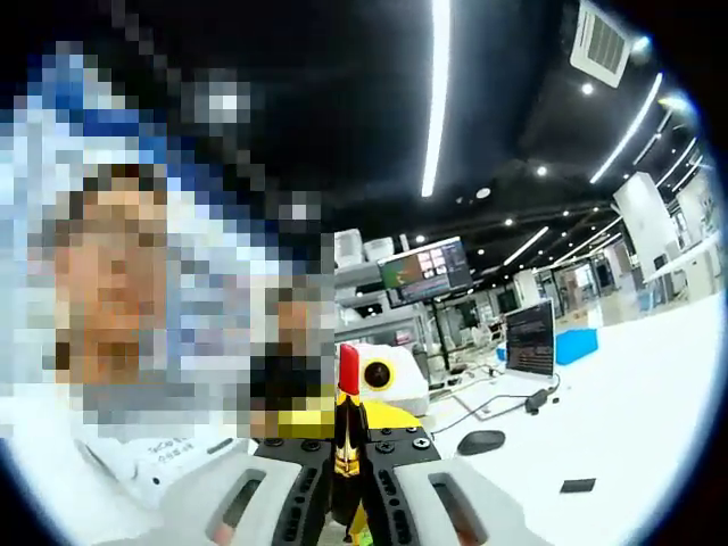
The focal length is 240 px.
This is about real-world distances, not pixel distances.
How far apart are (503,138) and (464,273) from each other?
6.599 ft

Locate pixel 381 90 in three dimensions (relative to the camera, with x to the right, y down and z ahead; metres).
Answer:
(0.254, -1.675, 1.547)

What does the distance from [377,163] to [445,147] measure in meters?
0.815

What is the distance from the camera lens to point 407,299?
5.397 feet

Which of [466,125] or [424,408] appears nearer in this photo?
[424,408]

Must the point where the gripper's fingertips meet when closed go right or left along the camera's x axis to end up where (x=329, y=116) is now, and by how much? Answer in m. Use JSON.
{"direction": "left", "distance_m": 0.217}

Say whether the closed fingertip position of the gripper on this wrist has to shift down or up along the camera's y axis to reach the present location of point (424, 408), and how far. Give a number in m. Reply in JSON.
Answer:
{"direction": "down", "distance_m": 0.356}

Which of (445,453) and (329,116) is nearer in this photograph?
(445,453)

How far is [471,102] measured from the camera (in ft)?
5.339

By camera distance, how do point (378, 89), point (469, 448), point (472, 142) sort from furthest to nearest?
point (472, 142), point (378, 89), point (469, 448)

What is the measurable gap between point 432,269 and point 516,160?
2398mm

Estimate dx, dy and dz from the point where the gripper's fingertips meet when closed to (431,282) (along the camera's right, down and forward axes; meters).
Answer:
(0.534, -0.075, 1.458)

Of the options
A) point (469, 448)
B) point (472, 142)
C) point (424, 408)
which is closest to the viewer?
point (469, 448)

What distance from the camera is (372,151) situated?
223.6 cm

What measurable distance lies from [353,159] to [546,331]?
7.837 ft

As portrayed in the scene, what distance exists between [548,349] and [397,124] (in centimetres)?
224.6

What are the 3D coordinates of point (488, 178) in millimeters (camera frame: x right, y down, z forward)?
(1877, -1482, 2678)

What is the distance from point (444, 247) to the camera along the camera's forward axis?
1551 mm

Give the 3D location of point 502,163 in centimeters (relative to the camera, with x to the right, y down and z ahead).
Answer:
(197.5, -161.2, 240.6)

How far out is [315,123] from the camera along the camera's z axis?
72.07 inches

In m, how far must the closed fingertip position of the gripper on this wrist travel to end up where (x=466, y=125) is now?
2.775

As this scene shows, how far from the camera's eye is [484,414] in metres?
0.520

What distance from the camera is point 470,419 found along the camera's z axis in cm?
53.1

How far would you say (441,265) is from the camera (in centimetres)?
155.9

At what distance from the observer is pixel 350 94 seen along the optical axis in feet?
5.179

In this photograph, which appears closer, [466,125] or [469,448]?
[469,448]

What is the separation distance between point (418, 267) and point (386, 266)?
0.745 feet
